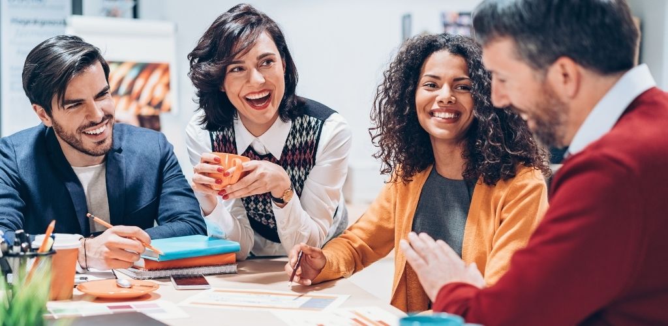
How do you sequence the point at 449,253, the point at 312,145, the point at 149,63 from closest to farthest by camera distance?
the point at 449,253
the point at 312,145
the point at 149,63

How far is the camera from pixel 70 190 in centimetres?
217

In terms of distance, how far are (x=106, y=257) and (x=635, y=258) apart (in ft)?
4.35

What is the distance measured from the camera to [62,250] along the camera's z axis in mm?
1583

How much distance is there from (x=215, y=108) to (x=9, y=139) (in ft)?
2.29

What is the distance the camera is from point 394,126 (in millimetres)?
2092

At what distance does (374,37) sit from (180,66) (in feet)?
4.44

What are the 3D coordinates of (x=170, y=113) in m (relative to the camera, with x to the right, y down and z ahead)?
(-1.07, -0.32, 4.43)

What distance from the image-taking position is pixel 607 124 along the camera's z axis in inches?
43.0

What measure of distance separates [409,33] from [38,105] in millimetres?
3024

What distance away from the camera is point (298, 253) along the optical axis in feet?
6.03

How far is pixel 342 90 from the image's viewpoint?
472 cm

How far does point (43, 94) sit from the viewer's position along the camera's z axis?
86.1 inches

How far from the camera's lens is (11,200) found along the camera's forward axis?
2.10m

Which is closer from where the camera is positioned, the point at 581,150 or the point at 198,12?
the point at 581,150

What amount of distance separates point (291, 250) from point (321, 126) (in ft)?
1.47

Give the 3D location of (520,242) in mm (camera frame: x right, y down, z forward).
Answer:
(480, 206, 1736)

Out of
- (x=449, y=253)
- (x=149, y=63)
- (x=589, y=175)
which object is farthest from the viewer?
(x=149, y=63)

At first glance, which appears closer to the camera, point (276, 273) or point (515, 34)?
point (515, 34)

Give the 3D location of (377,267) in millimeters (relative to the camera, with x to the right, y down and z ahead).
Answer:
(299, 721, 4637)

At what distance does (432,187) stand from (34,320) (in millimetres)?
1219

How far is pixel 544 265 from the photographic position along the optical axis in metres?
1.03

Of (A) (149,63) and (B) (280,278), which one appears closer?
(B) (280,278)
